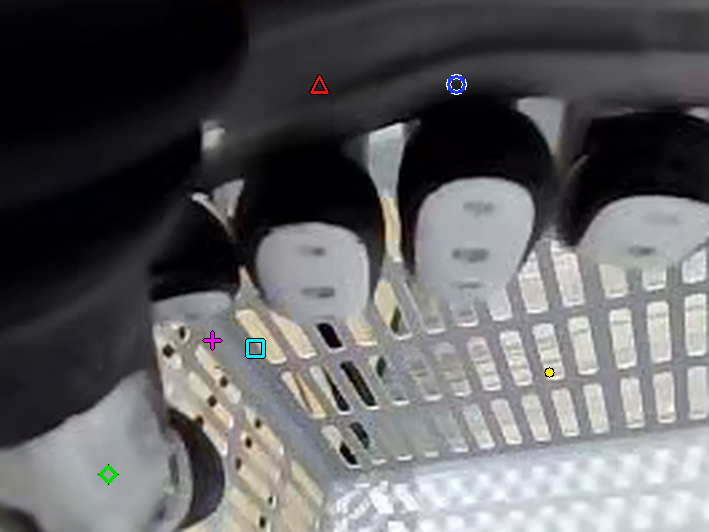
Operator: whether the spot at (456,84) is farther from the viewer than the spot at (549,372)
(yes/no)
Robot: no
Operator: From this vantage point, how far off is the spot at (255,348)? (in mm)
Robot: It's roughly 340 millimeters from the lens.
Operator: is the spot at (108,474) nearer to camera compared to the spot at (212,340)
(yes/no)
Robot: yes
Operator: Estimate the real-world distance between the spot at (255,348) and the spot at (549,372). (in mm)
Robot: Around 142 millimeters, point to point.
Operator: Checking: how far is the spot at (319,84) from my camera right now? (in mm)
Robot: Its depth is about 86 millimeters.
